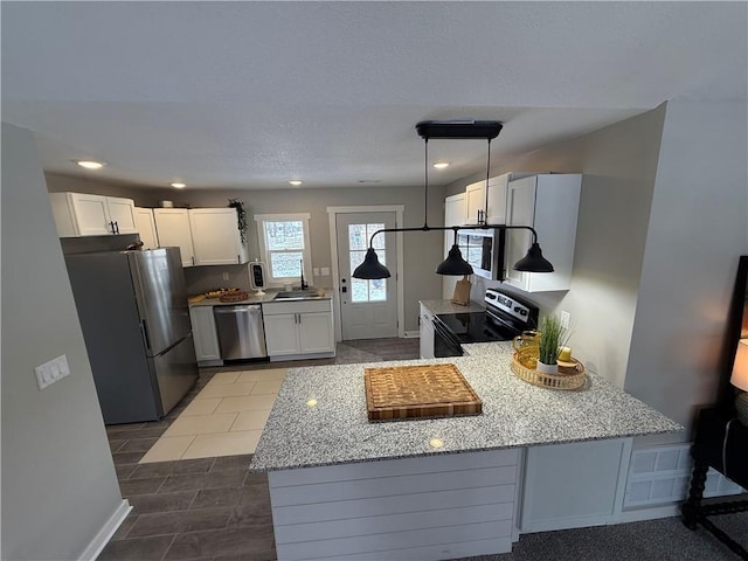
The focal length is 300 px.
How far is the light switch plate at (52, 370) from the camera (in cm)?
152.4
